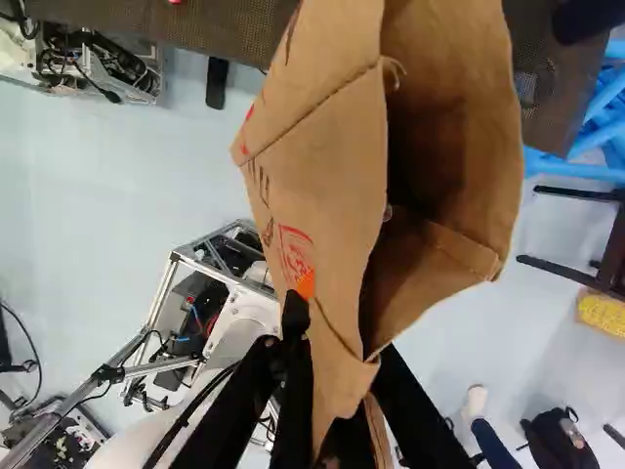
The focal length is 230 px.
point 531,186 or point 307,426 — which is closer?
point 307,426

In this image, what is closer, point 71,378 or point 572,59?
point 572,59

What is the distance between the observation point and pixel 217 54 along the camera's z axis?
1.370ft

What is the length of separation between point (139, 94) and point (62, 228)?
0.871m

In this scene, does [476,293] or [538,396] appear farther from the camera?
[538,396]

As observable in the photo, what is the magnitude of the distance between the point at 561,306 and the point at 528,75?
5.039 ft

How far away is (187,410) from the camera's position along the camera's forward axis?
361 millimetres

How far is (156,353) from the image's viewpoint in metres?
0.677

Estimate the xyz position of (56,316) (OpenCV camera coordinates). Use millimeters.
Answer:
(-1495, 407, 1269)

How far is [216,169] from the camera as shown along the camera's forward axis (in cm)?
108.4

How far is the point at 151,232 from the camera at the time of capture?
45.53 inches

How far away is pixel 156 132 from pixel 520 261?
189.8cm

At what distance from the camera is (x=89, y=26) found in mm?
399

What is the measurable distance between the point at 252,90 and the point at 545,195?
1510 mm

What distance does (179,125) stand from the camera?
3.370 ft

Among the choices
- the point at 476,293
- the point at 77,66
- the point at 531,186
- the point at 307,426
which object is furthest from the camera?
the point at 476,293

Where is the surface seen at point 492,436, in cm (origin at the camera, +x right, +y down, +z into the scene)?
(95.6, 107.1, 125.6)

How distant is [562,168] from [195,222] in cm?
166.4

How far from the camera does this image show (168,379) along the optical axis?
707mm

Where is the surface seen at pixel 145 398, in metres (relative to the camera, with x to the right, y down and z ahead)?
(-0.555, 0.489, 0.725)

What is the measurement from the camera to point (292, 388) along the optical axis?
0.100 meters

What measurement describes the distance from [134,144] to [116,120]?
11.6 cm

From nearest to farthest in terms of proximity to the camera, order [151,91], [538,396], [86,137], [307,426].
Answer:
[307,426] → [151,91] → [86,137] → [538,396]
